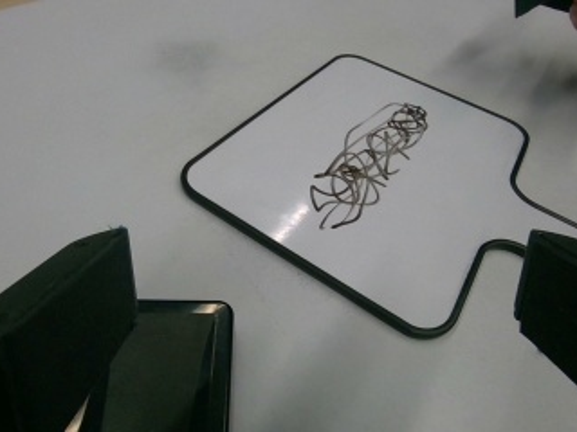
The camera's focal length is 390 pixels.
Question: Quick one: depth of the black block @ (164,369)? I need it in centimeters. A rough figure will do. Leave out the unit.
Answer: 13

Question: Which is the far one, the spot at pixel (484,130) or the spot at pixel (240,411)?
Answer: spot at pixel (484,130)

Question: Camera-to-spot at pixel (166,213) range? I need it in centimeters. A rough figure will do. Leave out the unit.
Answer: 21

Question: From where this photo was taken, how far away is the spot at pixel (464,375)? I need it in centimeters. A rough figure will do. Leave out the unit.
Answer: 17

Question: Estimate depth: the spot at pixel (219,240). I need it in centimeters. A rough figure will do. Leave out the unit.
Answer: 20

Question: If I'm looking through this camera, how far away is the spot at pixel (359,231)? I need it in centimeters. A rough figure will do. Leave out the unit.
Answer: 21

